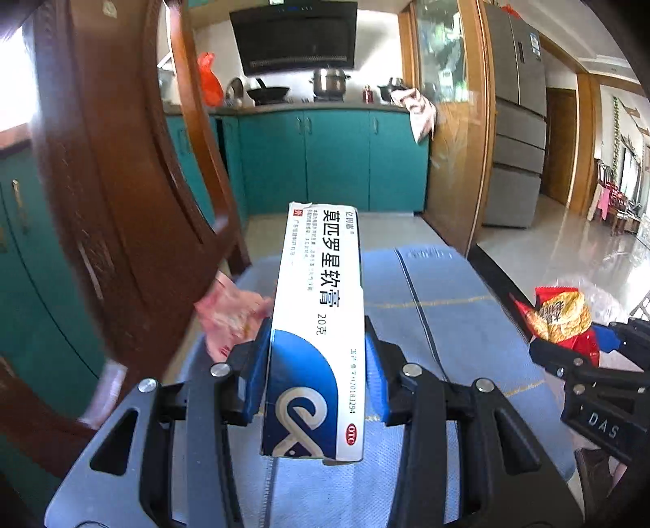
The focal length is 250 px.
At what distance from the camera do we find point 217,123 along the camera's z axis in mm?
1050

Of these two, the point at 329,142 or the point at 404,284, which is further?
the point at 329,142

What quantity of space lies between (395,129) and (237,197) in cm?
107.9

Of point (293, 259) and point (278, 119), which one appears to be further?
point (278, 119)

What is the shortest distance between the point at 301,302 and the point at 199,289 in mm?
186

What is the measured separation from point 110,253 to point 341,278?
16.4cm

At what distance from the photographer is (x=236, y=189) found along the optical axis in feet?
4.51

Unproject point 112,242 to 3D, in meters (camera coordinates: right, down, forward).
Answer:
(-0.151, -0.014, 0.140)

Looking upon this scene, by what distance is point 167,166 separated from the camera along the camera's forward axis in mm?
215

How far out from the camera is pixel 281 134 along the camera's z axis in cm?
141.3

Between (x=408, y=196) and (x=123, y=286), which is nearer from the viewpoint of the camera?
(x=123, y=286)

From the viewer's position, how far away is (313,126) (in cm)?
139.0

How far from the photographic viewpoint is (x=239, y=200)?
1425mm

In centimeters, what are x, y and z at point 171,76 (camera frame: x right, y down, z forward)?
(-55.8, -72.0, 64.4)

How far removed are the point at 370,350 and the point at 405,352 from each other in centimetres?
18.2

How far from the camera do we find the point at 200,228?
0.898 ft

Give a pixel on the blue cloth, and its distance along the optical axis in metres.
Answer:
(458, 325), 0.267 metres

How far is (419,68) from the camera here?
1340mm
